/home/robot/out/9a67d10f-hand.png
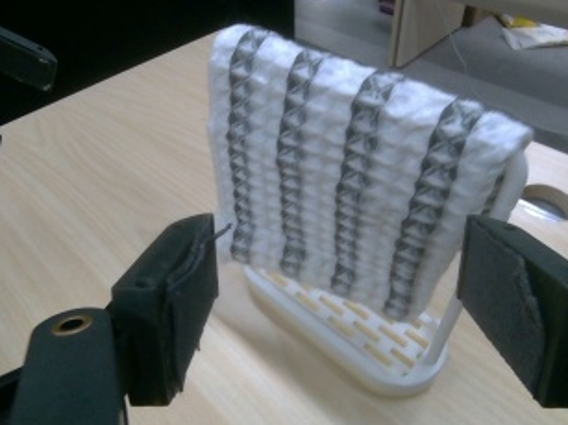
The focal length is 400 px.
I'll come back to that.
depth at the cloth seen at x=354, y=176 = 17.9 cm
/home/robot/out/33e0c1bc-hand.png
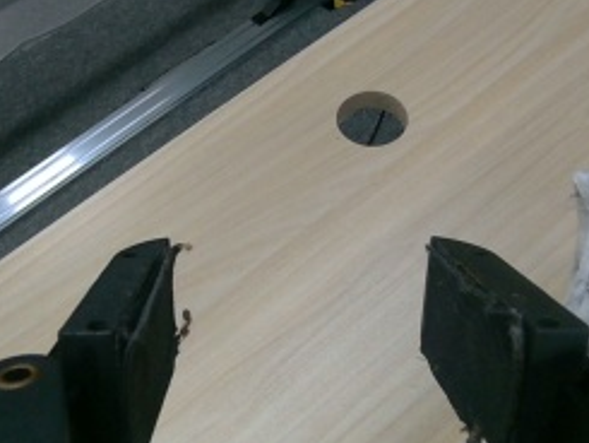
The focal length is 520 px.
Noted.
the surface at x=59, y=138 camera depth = 118.2 cm
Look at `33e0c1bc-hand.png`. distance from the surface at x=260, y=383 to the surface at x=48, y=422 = 24.2 cm
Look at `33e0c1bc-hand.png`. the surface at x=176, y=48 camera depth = 130.7 cm
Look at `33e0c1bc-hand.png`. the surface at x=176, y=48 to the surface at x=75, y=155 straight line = 38.1 cm
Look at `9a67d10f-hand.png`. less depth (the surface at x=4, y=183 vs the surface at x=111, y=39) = The surface at x=4, y=183
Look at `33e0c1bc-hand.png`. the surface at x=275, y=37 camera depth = 130.5 cm
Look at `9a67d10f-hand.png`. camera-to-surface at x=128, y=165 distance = 44.1 cm
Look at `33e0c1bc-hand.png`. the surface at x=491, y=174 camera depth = 35.0 cm
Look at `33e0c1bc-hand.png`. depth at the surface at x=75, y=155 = 114.0 cm
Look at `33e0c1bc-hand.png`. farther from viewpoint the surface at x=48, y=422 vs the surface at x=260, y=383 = The surface at x=260, y=383
